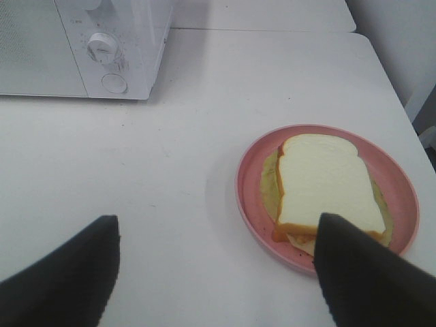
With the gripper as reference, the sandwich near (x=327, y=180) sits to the right.
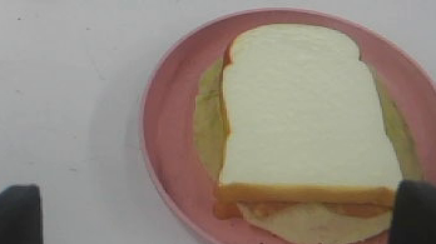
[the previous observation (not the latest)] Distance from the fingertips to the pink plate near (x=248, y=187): 30.2 cm.
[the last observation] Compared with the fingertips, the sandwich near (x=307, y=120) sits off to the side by 6.2 cm to the right.
